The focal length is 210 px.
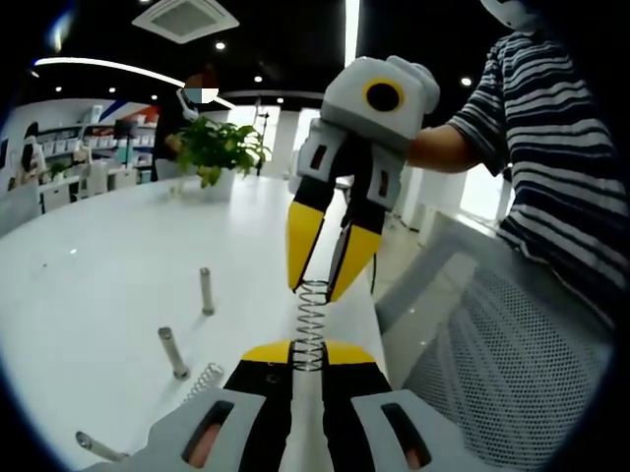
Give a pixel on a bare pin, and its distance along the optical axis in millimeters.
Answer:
[174, 351], 117 millimeters

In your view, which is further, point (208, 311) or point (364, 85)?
point (208, 311)

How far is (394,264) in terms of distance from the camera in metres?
2.479

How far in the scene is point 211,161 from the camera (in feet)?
2.068

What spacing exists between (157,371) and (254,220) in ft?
1.595

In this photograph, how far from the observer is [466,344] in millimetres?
153

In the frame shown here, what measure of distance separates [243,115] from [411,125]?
536.2cm

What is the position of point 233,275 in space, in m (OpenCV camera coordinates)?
(-0.117, 0.048, 0.300)

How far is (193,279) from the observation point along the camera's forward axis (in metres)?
0.266

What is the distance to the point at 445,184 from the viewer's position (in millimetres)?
3547

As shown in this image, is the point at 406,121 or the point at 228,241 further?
the point at 228,241

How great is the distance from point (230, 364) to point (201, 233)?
1.125ft

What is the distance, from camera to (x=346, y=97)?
0.119 m

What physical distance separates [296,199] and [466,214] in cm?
413.9

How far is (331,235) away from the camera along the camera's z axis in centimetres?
55.7

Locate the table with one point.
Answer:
(89, 295)

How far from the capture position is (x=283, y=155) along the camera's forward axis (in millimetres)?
4550

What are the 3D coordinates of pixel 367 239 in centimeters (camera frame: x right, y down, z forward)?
(3.4, -0.3, 12.1)

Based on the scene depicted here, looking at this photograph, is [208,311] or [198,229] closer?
[208,311]
